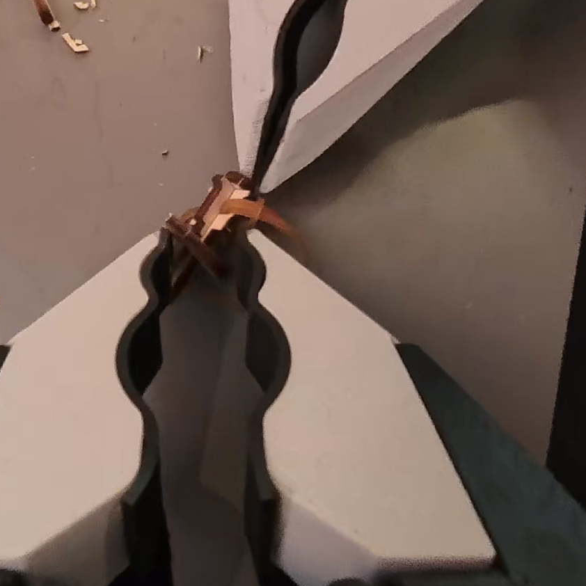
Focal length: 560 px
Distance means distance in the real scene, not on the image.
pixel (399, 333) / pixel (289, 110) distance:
6.8 cm
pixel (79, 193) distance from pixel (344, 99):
7.7 cm
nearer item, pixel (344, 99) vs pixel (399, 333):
pixel (344, 99)
